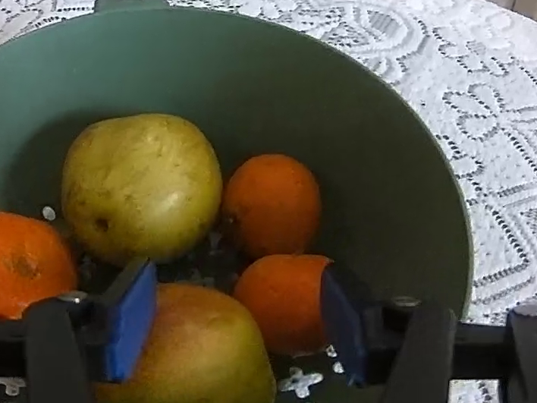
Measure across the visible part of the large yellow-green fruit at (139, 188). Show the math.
Actual size ~ 6.2 cm
Edges: (61, 195), (221, 182)
Size in pixels = sqrt((221 - 61)**2 + (195 - 182)**2) = 161 px
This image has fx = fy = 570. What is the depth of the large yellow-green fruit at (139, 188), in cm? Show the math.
Distance from the camera = focal length * actual size / size in pixels = 570 * 6.2 / 161 = 22.0 cm
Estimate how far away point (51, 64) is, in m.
0.227
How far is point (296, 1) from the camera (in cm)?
39.8
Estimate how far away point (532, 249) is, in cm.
25.6
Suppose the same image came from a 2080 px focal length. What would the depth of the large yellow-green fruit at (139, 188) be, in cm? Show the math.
Distance from the camera = focal length * actual size / size in pixels = 2080 * 6.2 / 161 = 80.1 cm
